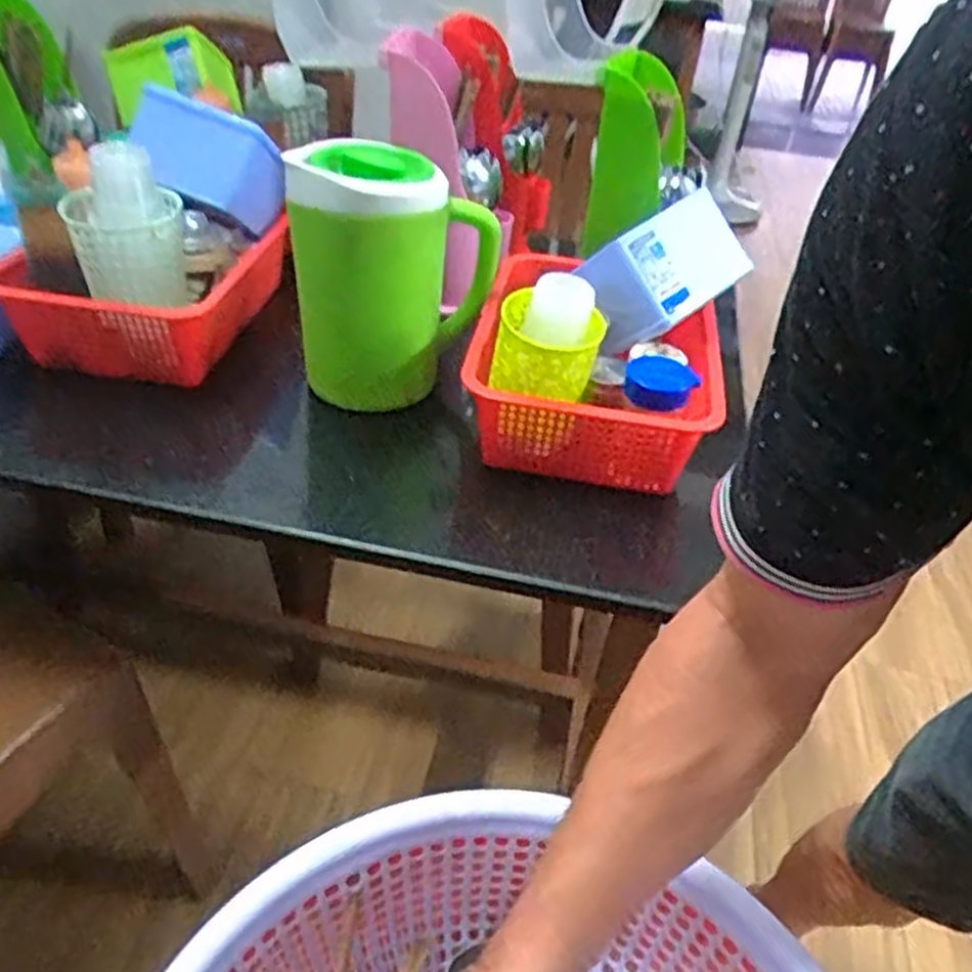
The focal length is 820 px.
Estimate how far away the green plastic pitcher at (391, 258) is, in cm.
74.3
